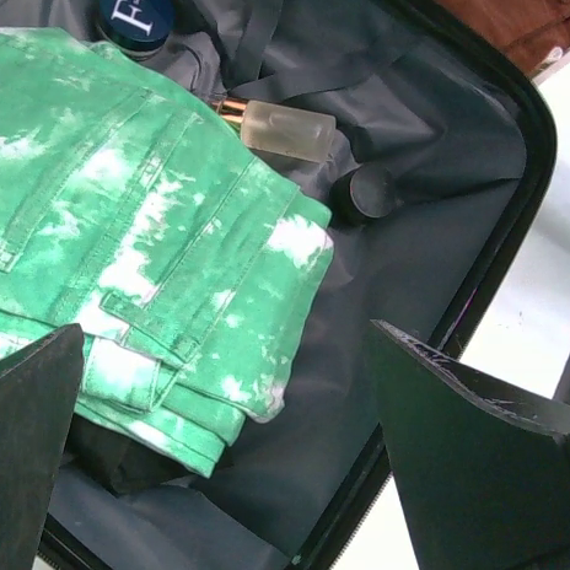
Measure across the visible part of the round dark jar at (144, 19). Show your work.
Real size ≈ 6.4 cm
Edge pixels: (97, 19), (173, 19)
Size in pixels = 173 − 97 = 76 px
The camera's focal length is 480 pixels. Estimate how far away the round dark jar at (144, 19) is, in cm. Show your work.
Depth = focal length × real size / size in pixels = 480 × 6.4 / 76 = 40.4 cm
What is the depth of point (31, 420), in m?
0.108
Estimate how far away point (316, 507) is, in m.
0.259
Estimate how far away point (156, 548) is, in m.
0.255
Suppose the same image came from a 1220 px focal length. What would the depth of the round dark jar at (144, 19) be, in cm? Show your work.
Depth = focal length × real size / size in pixels = 1220 × 6.4 / 76 = 102.7 cm
